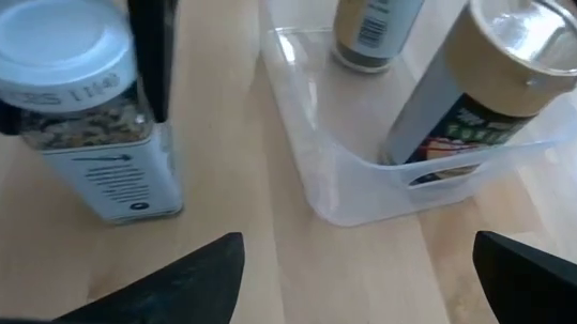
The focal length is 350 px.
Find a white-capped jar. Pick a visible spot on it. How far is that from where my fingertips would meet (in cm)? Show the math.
Where the fingertips would meet: at (359, 253), depth: about 10.9 cm
White-capped jar: at (60, 63), depth: about 10.2 cm
Forward = object depth - fingertip depth = 10.2 - 10.9 = -0.7 cm
Right of the fingertips: about -8.9 cm
Down from the fingertips: about -5.7 cm
Distance = sqrt(forward^2 + right^2 + down^2) = sqrt((-0.7)^2 + (-8.9)^2 + (-5.7)^2) = 10.6 cm
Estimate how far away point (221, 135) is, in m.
0.231
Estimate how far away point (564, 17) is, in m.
0.158
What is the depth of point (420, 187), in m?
0.188
